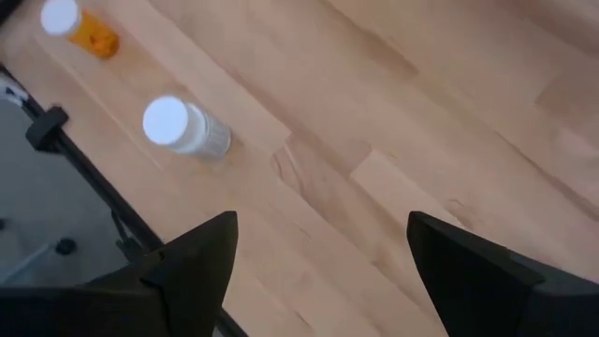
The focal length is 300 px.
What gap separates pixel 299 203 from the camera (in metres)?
0.332

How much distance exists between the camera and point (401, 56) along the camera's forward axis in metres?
0.329

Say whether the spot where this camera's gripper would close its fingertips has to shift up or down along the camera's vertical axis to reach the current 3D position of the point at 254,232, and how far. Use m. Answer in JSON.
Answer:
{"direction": "down", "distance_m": 0.050}

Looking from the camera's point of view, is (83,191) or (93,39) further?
(83,191)

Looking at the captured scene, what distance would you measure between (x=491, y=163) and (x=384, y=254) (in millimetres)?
142

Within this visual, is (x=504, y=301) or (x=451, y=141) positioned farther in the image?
(x=451, y=141)

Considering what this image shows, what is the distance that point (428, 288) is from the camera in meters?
0.093

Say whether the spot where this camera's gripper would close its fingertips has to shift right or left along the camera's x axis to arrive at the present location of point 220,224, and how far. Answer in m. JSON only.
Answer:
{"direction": "left", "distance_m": 0.034}

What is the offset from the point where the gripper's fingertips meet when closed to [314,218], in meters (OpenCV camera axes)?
(0.008, 0.033, 0.218)

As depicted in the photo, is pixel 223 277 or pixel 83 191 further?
pixel 83 191

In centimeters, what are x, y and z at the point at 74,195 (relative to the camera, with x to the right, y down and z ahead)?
(-96.0, 10.7, 130.1)

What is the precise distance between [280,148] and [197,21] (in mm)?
193

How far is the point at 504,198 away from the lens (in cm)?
30.0

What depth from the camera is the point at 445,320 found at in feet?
0.279

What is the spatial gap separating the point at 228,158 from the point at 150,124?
10.2 centimetres

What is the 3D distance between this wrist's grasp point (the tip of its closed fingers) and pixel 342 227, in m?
0.220

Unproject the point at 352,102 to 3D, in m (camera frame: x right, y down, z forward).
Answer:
(0.061, -0.074, 0.333)

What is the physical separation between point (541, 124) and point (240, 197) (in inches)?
12.63

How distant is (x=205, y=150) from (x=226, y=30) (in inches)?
6.33

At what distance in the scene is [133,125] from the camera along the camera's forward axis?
1.226ft

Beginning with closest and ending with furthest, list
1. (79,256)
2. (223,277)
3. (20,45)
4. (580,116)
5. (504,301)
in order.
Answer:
1. (504,301)
2. (223,277)
3. (580,116)
4. (20,45)
5. (79,256)

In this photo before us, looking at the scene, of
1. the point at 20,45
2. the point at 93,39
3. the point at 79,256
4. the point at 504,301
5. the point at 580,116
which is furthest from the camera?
the point at 79,256

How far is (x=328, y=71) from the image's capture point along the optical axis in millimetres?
341

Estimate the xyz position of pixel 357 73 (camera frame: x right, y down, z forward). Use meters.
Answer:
(0.068, -0.107, 0.335)

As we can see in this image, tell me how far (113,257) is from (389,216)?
1.296m

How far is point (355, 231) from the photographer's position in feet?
1.049

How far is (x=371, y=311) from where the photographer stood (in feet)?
1.017
